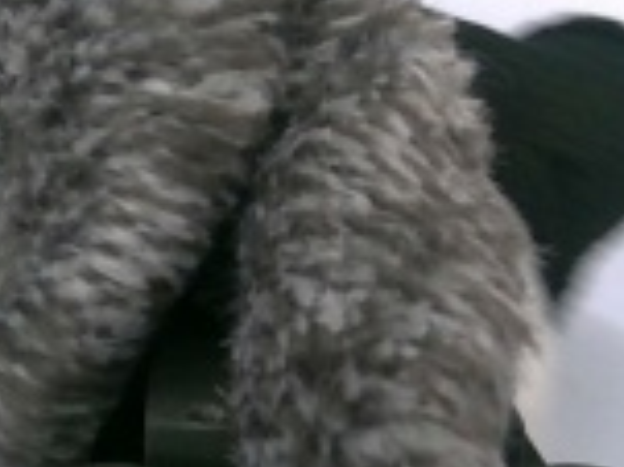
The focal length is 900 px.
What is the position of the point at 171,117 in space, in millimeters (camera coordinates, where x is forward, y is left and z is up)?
(84, 13, 11)

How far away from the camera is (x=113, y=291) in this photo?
85 mm

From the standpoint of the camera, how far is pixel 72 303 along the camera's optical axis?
85 mm

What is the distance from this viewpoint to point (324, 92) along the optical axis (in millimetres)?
86

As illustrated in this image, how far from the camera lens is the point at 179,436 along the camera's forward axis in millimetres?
87

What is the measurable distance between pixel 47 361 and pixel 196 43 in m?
0.034

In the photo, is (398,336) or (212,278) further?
(212,278)

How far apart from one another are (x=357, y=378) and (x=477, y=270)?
1.4 cm

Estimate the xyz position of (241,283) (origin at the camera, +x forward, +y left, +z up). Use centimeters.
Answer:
(8.6, 0.7, -0.5)

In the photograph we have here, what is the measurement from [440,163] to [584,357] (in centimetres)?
18.3

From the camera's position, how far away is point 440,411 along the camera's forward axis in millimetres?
68

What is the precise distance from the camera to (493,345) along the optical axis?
7.3cm

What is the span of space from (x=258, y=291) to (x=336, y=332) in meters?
0.010

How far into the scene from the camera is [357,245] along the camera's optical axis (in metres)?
0.077

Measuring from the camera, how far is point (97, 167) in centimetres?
8.5

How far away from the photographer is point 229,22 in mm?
84

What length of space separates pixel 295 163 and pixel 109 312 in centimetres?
2.3

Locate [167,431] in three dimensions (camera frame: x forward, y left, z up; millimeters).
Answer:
(88, 14, -20)
